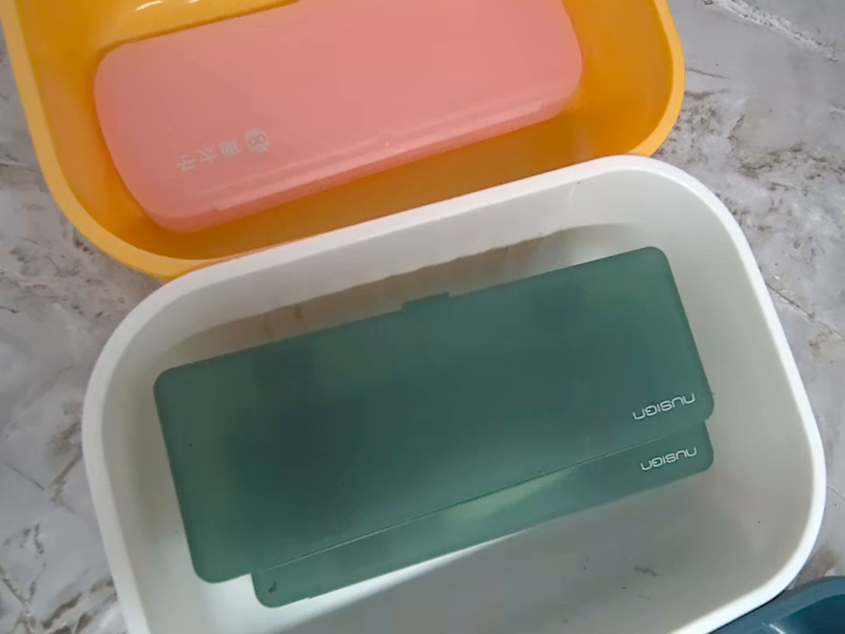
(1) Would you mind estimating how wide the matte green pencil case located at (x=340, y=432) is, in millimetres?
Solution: approximately 94 mm
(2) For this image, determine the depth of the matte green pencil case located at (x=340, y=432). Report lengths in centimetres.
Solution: approximately 20.2 cm
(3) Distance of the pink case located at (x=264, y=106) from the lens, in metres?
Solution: approximately 0.250 m
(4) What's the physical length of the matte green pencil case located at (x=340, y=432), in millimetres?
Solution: approximately 193 mm
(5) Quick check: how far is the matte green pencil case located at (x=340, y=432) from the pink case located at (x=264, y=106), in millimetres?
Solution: approximately 141 mm
